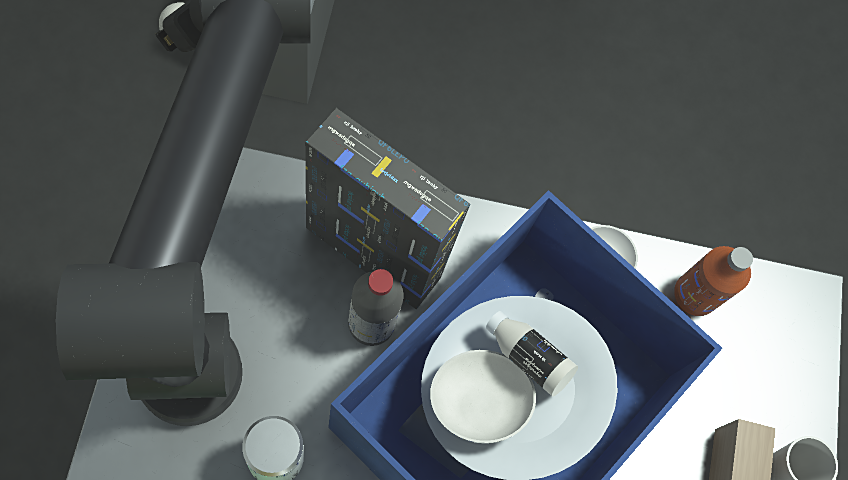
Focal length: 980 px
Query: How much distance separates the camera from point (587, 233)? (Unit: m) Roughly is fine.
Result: 1.3 m
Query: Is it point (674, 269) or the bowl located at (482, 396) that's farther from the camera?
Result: point (674, 269)
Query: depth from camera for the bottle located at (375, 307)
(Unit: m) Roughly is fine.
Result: 1.2 m
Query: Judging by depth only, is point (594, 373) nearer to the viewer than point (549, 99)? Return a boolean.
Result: true
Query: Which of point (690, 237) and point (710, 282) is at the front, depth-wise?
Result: point (710, 282)
